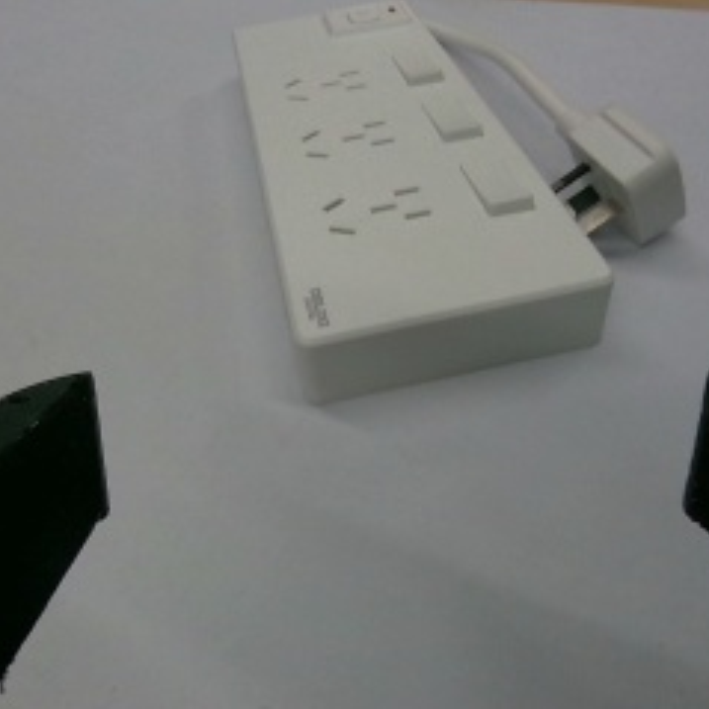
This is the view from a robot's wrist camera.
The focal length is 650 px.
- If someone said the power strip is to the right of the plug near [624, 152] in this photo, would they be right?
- No.
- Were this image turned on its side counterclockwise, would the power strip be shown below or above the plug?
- Below.
